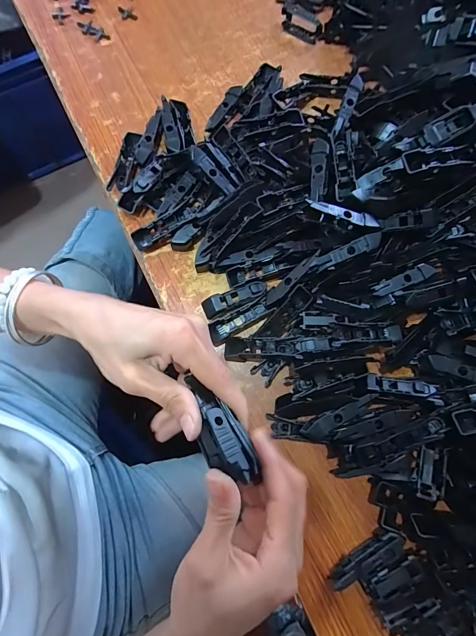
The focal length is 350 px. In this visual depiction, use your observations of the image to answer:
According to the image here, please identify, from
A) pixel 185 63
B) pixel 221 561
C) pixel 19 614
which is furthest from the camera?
pixel 185 63

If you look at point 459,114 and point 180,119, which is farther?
point 180,119

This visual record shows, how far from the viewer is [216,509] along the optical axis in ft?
0.639

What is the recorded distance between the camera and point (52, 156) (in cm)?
95.4

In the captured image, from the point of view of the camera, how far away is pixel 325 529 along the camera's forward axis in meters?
0.284

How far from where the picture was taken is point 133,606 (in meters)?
0.352

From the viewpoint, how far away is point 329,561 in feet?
0.922

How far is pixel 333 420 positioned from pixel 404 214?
7.33 inches

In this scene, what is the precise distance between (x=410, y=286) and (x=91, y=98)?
381 mm

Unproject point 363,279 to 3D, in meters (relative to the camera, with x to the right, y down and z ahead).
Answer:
(0.112, -0.035, 0.309)

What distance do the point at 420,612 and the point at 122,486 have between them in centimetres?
30.7

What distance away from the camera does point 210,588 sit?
184 mm

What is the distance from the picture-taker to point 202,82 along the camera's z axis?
0.384m

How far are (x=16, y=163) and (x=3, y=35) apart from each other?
0.906ft

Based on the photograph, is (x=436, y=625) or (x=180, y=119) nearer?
(x=436, y=625)

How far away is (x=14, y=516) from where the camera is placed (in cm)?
26.5

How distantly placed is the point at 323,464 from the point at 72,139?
1.017 meters

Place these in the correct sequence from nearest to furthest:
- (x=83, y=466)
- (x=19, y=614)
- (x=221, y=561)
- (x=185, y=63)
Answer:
(x=221, y=561)
(x=19, y=614)
(x=83, y=466)
(x=185, y=63)

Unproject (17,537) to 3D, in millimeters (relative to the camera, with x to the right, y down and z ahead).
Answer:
(-166, 165, 260)

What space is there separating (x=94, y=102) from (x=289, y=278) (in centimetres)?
28.9

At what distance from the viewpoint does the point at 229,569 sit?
19.0 centimetres

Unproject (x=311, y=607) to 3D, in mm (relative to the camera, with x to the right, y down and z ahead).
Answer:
(58, 228, 273)

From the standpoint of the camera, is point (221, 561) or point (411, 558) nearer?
point (221, 561)
